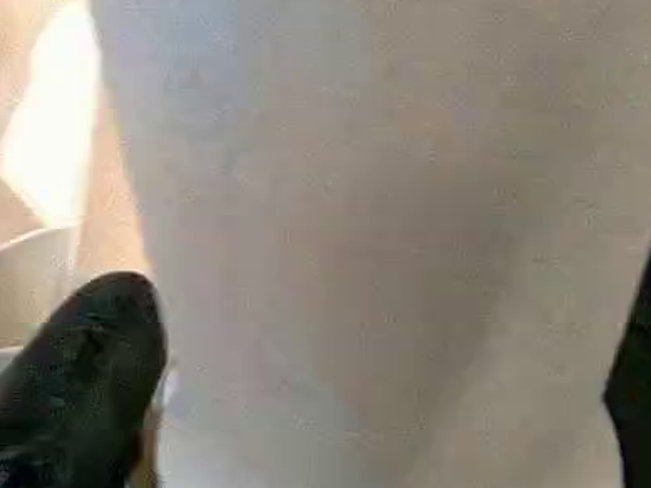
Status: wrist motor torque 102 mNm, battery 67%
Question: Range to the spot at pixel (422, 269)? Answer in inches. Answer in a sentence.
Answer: From the lens, the spot at pixel (422, 269) is about 1.9 in away.

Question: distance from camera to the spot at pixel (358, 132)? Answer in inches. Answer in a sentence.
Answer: From the viewpoint of this photo, the spot at pixel (358, 132) is 1.7 in away.

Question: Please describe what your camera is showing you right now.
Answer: A plain, pale greyish surface fills most of my blurry view. Parts of my dark gripper show at the lower left and the right edge. There is a very bright patch at the upper left, with a pale curved object below it.

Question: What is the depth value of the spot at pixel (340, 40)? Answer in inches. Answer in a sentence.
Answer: The range from the camera to the spot at pixel (340, 40) is 1.6 in.

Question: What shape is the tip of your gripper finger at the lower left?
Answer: Rounded

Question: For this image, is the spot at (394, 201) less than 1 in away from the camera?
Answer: Nope

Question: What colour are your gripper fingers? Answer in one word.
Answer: Black

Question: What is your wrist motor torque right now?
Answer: 102 mNm

